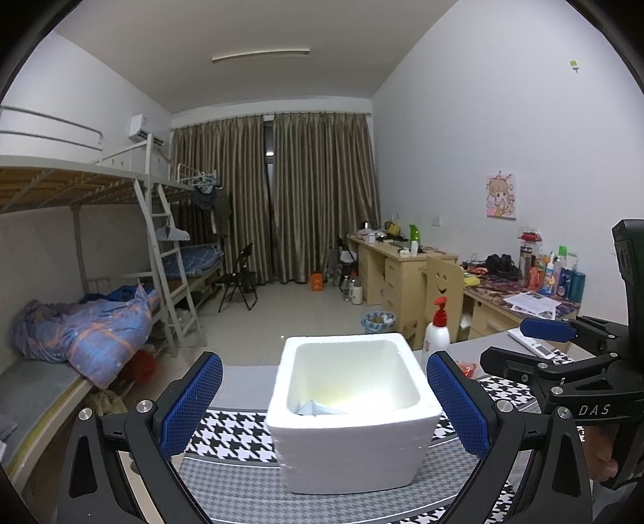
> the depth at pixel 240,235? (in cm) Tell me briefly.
Somewhere near 364 cm.
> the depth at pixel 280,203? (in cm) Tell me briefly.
Somewhere near 361 cm.
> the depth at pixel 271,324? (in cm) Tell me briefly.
Somewhere near 250 cm.
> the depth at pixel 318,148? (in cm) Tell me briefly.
Somewhere near 347 cm.
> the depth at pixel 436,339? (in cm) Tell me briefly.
Somewhere near 40 cm.
